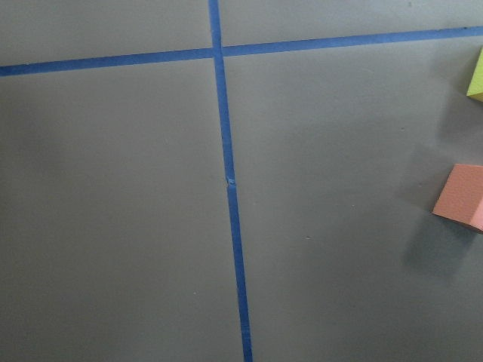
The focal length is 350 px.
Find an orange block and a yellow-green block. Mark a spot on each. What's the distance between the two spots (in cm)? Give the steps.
Orange block: pixel (461, 207), depth ≈ 35.0 cm
Yellow-green block: pixel (477, 75), depth ≈ 37.0 cm
Difference across the image ≈ 14.3 cm
Depth difference = 37.0 - 35.0 = 2.0 cm
Straight-line distance = sqrt(difference across the image^2 + depth difference^2) = sqrt(14.3^2 + 2.0^2) = 14.4 cm
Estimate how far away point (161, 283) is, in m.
0.38
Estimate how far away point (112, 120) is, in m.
0.36
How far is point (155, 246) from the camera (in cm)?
37.7
